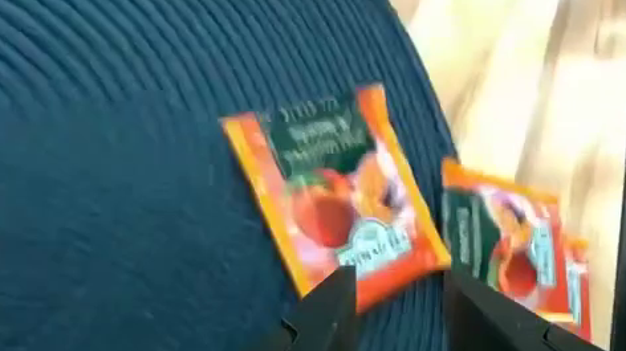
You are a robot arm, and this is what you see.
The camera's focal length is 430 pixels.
Report fingertip-to-orange-red tea sachet at column 336, row 204 range. [cm] A rough figure will do. Number only.
Answer: 5
